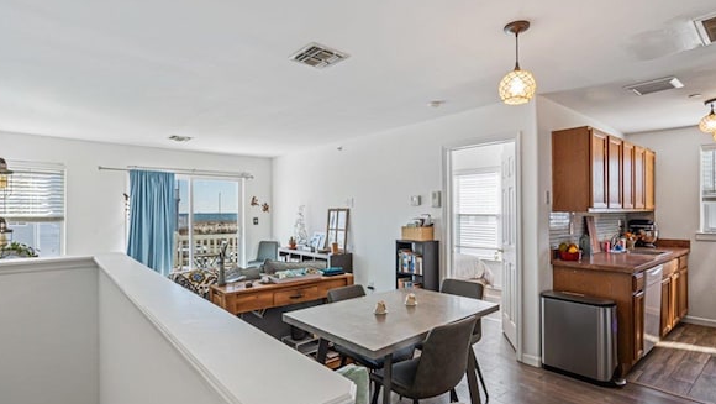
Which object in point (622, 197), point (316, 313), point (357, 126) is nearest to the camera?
point (316, 313)

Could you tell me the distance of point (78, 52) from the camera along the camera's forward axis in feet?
8.22

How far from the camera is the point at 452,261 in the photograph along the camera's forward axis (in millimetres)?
4285

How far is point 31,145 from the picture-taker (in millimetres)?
5130

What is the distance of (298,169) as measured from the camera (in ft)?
22.7

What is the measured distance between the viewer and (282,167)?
24.1 feet

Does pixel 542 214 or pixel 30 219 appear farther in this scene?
pixel 30 219

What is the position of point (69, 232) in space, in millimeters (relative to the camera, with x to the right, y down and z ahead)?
(-4183, 450, 5376)

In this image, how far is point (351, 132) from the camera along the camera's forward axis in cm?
522

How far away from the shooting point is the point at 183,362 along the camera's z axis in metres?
1.01

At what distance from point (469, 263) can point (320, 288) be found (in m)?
3.07

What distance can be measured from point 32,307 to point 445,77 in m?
3.51

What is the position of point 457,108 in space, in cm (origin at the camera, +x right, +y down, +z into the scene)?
(104, -98, 393)

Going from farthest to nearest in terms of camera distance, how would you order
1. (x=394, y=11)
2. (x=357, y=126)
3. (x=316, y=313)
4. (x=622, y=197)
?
(x=357, y=126), (x=622, y=197), (x=316, y=313), (x=394, y=11)

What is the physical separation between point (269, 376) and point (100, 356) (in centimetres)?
274

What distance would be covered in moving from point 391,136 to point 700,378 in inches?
153

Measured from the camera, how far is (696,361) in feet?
11.4

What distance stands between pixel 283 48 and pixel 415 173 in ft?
8.39

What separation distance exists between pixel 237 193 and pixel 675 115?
670 centimetres

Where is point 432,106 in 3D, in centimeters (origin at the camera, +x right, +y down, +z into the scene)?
(77, -98, 387)

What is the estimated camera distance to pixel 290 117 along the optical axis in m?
4.38

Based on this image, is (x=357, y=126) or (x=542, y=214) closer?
(x=542, y=214)

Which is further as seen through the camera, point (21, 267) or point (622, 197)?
point (622, 197)
